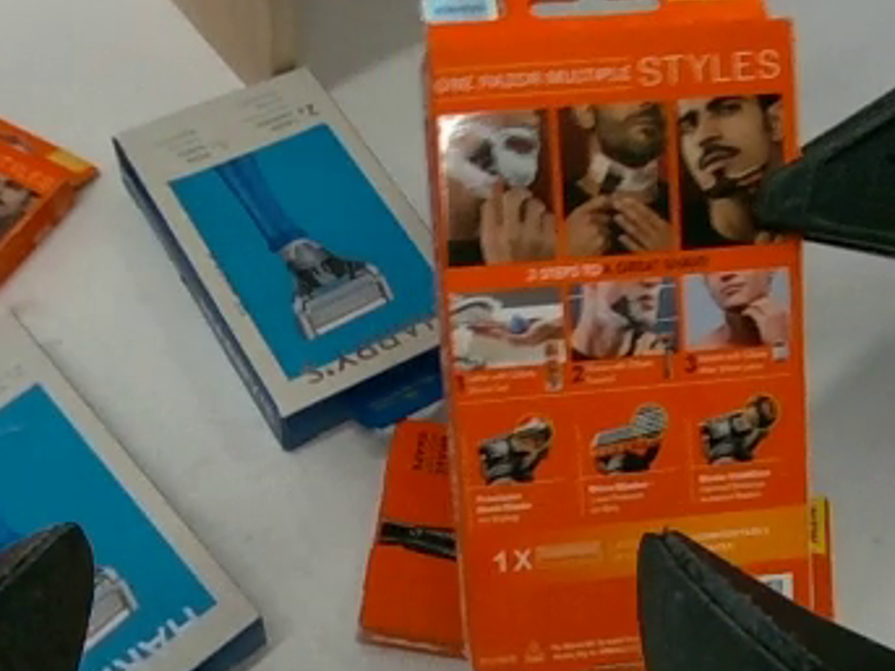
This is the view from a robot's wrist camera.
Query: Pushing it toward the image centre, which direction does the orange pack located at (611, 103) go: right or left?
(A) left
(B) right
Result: (A)
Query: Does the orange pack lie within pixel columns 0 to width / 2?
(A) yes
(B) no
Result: (B)
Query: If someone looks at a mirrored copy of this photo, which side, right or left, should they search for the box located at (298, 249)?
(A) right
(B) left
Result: (A)
